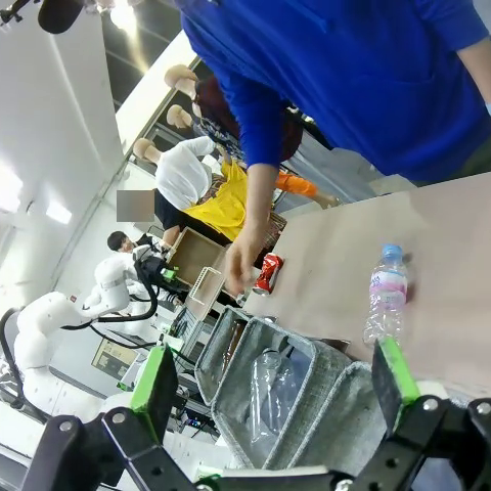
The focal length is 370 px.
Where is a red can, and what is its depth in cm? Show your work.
Pixel: (273, 263)
Endpoints: (261, 293), (275, 255)
Apparent size = sqrt((275 - 261)^2 + (293 - 255)^2) = 40 px
Actual size: about 12.0 cm
Depth = focal length * actual size / apparent size = 370 * 12.0 / 40 = 111.0 cm
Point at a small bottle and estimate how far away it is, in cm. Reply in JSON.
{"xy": [389, 283], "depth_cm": 49.7}
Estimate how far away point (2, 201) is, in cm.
255.6
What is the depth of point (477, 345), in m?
0.356
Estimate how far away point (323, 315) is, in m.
0.712
